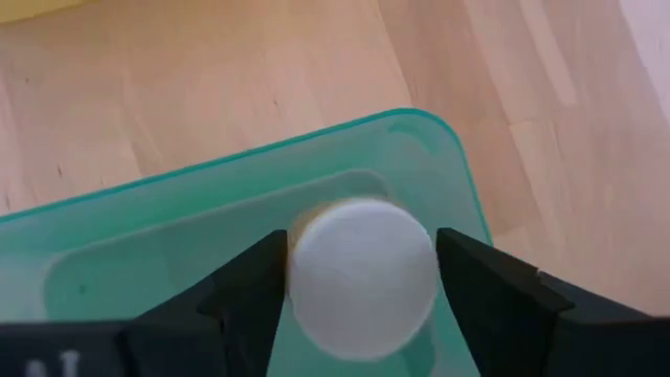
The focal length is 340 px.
distance from camera to the white-capped bottle at (360,274)?
Answer: 93 mm
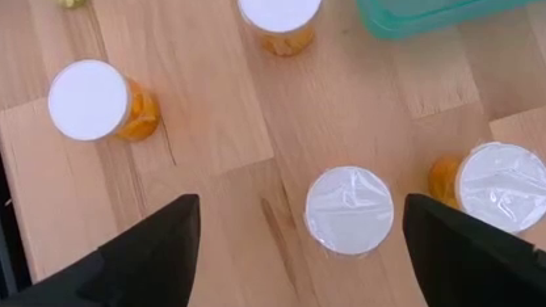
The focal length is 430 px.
distance from camera to point (235,280)?
Answer: 282 mm
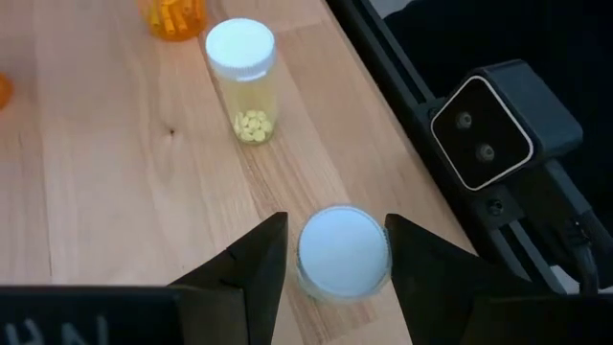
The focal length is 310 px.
distance from camera to point (297,226)?
Answer: 154 mm
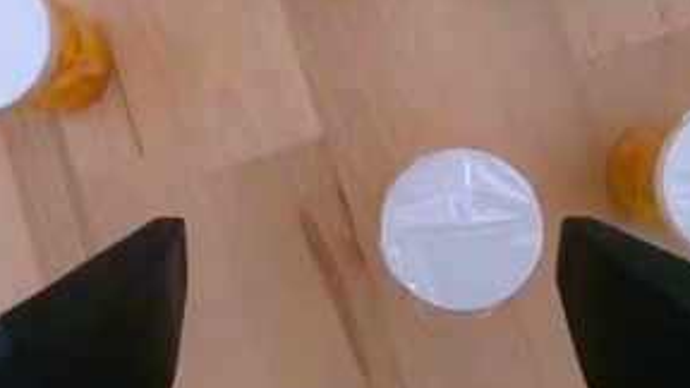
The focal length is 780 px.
distance from camera to point (310,185)?
Answer: 282 mm
